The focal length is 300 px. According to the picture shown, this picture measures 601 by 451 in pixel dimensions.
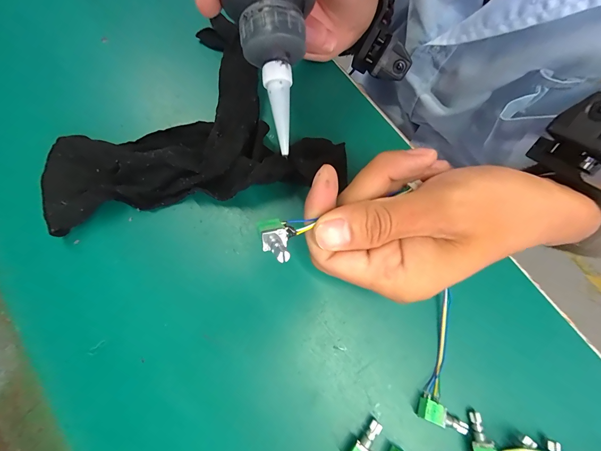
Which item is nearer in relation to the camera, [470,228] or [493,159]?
[470,228]

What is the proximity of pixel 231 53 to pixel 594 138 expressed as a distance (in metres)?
0.248

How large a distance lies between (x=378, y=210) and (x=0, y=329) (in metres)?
0.255

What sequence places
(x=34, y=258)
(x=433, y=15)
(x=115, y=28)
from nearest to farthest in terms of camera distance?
(x=34, y=258) → (x=433, y=15) → (x=115, y=28)

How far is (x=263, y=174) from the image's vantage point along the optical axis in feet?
0.660

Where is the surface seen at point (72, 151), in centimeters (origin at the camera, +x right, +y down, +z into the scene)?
(-16.4, -5.4, 21.5)

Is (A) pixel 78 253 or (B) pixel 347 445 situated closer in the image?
(B) pixel 347 445

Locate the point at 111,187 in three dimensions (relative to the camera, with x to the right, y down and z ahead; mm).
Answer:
(-130, -27, 206)

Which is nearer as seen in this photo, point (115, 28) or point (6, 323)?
point (6, 323)

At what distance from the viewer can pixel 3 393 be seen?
0.622 feet

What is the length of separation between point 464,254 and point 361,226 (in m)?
0.050

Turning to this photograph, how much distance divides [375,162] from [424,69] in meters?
0.182

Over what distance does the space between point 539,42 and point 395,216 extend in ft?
0.585

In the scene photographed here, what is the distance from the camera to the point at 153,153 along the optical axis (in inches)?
7.81

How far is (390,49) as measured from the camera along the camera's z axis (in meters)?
0.249

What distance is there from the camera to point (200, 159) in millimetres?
202

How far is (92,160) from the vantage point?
0.214m

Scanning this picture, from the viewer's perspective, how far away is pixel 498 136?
0.237 m

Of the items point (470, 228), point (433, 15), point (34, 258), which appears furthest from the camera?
point (433, 15)

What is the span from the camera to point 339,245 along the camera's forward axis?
147 millimetres

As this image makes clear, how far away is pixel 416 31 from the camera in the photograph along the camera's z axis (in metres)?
0.263

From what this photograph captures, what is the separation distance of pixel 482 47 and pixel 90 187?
311 millimetres

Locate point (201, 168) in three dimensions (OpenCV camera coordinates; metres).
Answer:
(-0.067, -0.039, 0.202)
